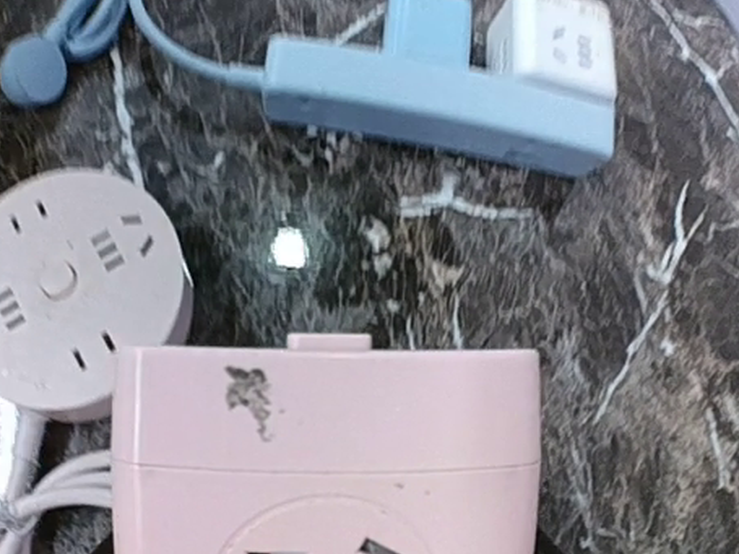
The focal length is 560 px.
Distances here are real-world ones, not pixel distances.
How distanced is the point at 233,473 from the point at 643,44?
0.42m

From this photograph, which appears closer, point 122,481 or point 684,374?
point 122,481

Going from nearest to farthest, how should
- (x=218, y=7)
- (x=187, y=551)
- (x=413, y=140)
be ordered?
(x=187, y=551), (x=413, y=140), (x=218, y=7)

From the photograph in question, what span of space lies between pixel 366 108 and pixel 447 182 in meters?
0.06

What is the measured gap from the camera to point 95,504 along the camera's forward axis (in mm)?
171

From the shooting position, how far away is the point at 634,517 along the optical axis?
0.725ft

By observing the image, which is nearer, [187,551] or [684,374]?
[187,551]

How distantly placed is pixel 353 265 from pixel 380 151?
0.06 metres

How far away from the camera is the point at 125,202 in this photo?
0.20 m

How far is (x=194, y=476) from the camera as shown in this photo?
0.220ft

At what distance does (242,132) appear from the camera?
262 millimetres

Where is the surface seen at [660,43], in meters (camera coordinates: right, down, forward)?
(0.228, -0.177, 0.366)

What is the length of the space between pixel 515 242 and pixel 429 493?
0.21 meters

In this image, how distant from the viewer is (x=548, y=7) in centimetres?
24.7

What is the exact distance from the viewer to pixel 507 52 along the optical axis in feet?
0.84

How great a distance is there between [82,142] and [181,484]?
0.23 m

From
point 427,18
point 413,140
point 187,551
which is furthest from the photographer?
point 413,140

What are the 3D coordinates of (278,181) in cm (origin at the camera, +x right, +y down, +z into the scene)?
(-4.2, -4.5, 25.5)

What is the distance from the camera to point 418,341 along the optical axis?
0.775 ft

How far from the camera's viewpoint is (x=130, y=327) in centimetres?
18.6

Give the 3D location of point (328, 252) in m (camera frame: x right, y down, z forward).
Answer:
(-0.018, -0.011, 0.245)

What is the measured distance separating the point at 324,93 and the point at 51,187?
4.85 inches

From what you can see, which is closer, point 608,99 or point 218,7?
point 608,99
